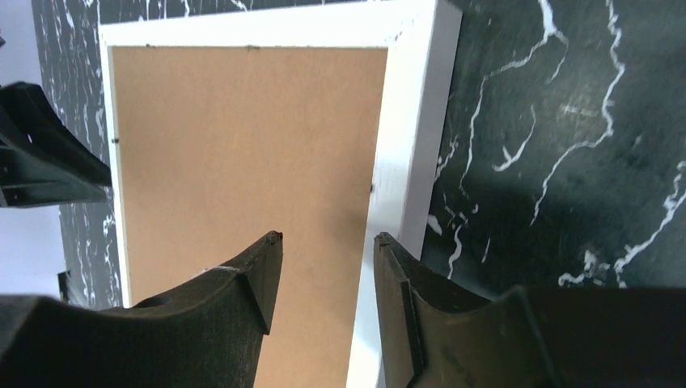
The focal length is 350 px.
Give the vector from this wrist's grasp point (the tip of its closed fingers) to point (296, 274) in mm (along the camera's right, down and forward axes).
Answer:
(-20, 28, 58)

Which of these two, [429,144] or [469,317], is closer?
[469,317]

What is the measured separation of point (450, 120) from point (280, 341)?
0.563 ft

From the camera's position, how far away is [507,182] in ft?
0.469

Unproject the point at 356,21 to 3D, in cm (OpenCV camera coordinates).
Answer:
(0.5, -7.6, 15.0)

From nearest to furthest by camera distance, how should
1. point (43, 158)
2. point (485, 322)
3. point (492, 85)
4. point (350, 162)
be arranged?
point (485, 322), point (492, 85), point (350, 162), point (43, 158)

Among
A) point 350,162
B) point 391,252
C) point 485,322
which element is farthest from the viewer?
point 350,162

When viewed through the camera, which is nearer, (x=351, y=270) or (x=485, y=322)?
(x=485, y=322)

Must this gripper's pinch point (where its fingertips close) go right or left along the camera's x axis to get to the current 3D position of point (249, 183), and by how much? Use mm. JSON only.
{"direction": "left", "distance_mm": 51}

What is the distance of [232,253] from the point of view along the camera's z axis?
0.809 feet

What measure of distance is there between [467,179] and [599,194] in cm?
4.8

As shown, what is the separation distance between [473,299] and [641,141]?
3.47 inches

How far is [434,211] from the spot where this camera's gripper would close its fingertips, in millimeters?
54

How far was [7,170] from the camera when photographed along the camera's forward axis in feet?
1.051

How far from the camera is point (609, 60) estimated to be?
0.380 ft

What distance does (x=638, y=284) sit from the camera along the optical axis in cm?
12.1

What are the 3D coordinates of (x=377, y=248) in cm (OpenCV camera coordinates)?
(1.2, 1.8, 12.4)

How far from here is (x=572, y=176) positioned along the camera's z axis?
12.8 cm

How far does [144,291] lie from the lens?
0.367m

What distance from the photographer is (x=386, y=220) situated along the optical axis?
0.159m

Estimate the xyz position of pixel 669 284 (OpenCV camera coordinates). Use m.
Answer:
(0.109, 0.029, 0.116)

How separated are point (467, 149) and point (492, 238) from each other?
40mm

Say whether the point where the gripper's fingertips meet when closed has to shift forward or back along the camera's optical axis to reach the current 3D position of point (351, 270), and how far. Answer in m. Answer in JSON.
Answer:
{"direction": "forward", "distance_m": 0.030}

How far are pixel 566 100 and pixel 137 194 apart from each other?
0.353 metres

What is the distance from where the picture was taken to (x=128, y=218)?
0.363 m

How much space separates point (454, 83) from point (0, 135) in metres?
0.371
